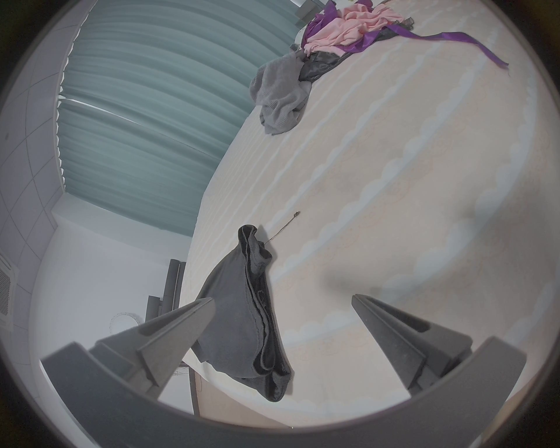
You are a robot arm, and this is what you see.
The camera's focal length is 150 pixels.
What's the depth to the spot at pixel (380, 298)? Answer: 9.1 centimeters
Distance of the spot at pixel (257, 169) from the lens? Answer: 36.3 centimeters
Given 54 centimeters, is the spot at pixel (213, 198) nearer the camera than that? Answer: No
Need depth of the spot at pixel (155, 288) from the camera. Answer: 174.1 centimeters
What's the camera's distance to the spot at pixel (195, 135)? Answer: 127.4 centimeters
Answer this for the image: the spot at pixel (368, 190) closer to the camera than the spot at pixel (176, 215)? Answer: Yes
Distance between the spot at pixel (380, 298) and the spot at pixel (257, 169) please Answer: 35.6 centimeters
